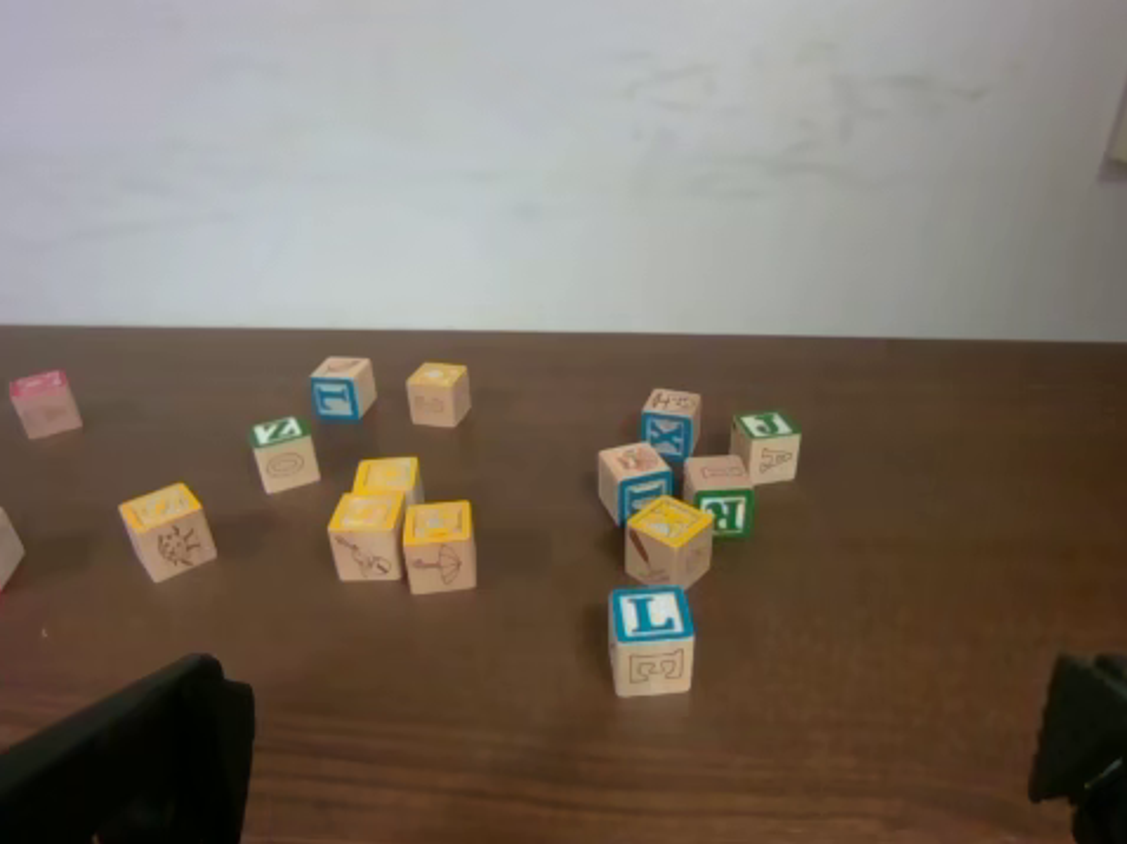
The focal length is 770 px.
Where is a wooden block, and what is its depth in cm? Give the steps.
Position in the image: (166, 519)
Edges: (154, 493), (185, 571)
Size in pixels = √((185 - 154)² + (571 - 493)²) = 84 px
Physical size ≈ 4.2 cm
Distance from the camera = focal length · physical size / size in pixels = 770 · 4.2 / 84 = 38.5 cm
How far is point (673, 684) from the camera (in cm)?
30.8
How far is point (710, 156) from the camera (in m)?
0.561
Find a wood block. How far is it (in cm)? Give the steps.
Position in the image: (437, 387)
Edges: (438, 364), (438, 425)
Size in pixels = 425 - 364 = 61 px
Physical size ≈ 4.0 cm
Distance from the camera = focal length · physical size / size in pixels = 770 · 4.0 / 61 = 50.5 cm
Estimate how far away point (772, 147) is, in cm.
55.5
